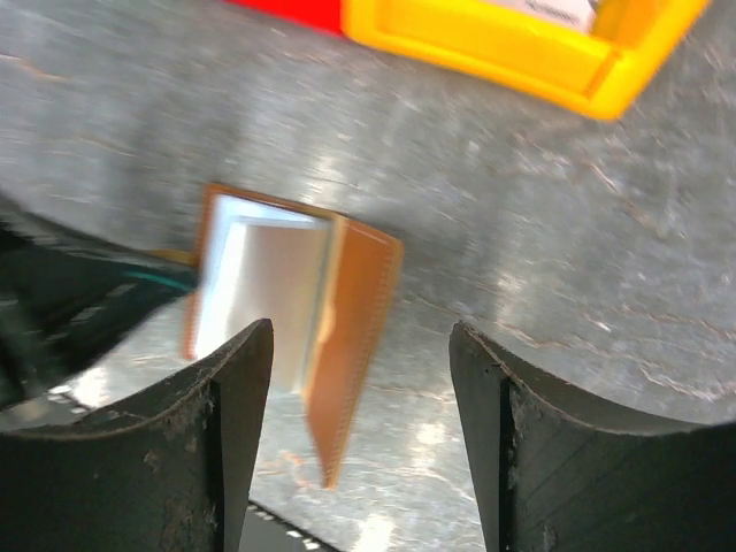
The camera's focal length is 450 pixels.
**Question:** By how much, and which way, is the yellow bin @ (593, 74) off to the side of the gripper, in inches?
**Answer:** right: 3.6

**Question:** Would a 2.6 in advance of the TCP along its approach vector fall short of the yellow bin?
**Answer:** yes

